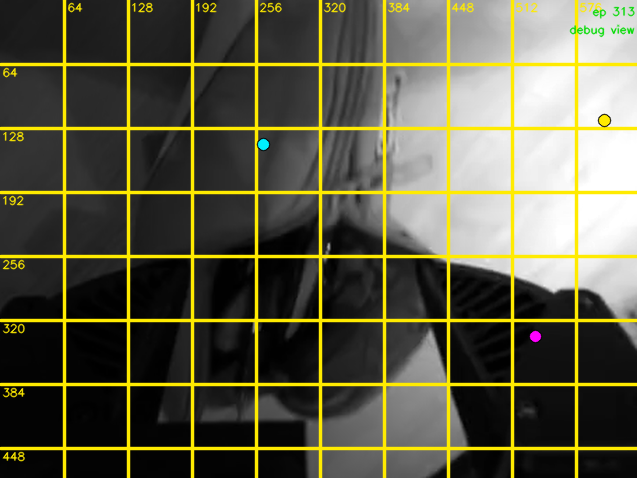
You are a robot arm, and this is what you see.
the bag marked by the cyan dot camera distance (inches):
7
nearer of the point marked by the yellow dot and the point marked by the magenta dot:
point marked by the magenta dot
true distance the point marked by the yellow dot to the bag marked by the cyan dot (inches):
9
